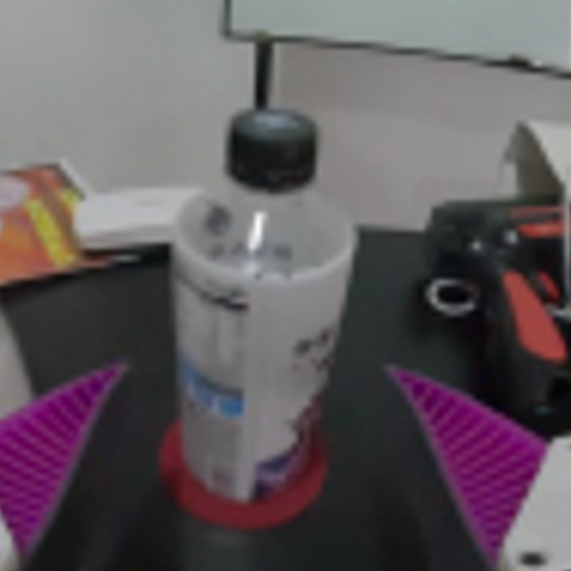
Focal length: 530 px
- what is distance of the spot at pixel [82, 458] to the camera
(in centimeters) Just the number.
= 11.5
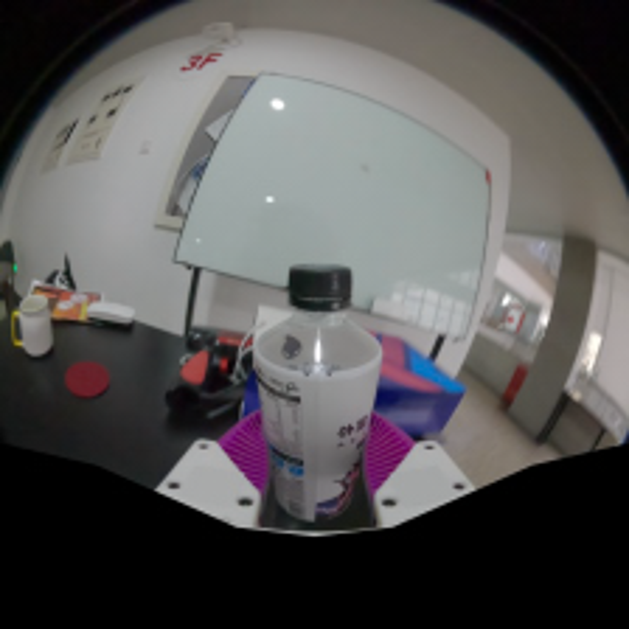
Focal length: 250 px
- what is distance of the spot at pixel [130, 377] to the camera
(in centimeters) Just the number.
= 30.1
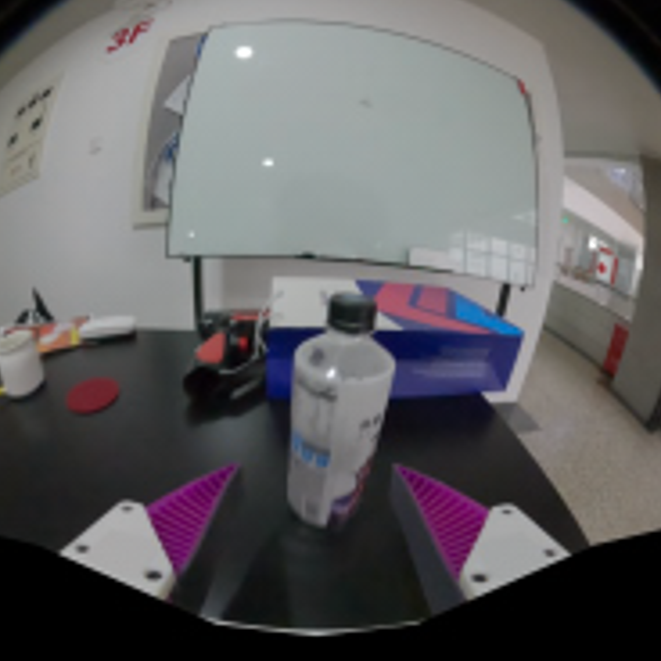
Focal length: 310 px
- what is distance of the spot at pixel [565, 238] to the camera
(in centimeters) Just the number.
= 357.8
